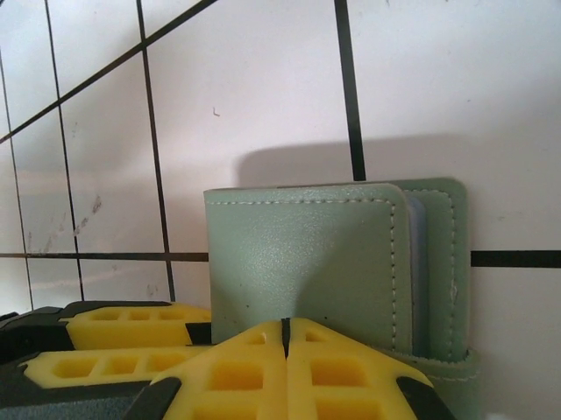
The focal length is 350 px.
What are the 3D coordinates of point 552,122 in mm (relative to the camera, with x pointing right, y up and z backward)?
(58, 20, -73)

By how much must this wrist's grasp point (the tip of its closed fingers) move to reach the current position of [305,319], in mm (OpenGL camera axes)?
(4, 8, 6)

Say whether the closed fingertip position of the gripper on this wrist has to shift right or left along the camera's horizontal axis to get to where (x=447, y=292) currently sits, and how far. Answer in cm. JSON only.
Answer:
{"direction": "right", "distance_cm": 3.8}

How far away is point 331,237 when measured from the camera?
0.09 metres

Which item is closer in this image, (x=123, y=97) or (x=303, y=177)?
(x=303, y=177)

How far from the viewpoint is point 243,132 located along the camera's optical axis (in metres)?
0.13

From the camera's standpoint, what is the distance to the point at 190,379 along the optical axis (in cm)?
6.3

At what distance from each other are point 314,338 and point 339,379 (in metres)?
0.01

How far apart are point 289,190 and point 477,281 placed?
2.06 inches

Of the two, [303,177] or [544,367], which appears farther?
[303,177]

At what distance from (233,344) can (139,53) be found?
0.15 m

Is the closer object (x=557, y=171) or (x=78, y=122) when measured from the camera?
(x=557, y=171)

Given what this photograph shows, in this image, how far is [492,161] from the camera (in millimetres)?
81

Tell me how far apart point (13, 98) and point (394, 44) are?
0.30 meters

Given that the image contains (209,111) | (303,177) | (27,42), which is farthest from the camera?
(27,42)

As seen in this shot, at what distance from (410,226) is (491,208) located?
20 millimetres

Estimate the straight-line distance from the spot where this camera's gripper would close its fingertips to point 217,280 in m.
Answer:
0.03

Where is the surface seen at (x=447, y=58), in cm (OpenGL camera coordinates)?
(4.1, 3.8, -8.4)

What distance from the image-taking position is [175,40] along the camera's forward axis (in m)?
0.15

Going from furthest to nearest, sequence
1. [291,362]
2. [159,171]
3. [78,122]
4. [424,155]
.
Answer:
1. [78,122]
2. [159,171]
3. [424,155]
4. [291,362]

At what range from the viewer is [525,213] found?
7.8 cm

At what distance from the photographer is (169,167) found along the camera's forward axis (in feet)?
0.51

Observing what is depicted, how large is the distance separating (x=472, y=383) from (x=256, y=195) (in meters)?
0.07

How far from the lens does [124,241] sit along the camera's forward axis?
18.5cm

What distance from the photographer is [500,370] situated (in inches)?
3.28

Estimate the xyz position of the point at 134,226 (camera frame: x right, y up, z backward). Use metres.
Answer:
(-0.075, -0.006, -0.178)

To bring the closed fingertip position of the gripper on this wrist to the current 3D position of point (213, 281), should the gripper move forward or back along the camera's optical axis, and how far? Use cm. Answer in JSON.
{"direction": "forward", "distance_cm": 2.1}
